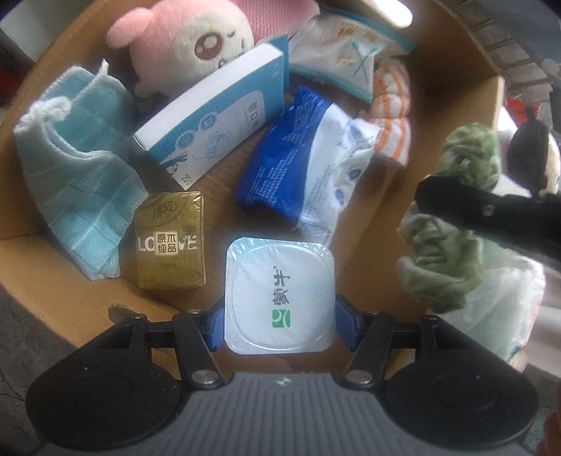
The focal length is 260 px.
From the lens, the point at column 92, row 309 is about 0.131 meters away.
For the point at column 112, row 140 versus the point at column 427, row 82, the deeper object is the point at column 427, row 82.
The point at column 455, row 63 lies at a distance from the point at column 280, row 44 of about 0.206 meters.
Along the camera's viewing axis, the point at column 455, row 63 is 0.192 meters out.
The z-distance from the camera to the point at column 461, row 73 is 0.197 meters.
The camera is separated from the point at column 280, row 44 by 0.148 meters.
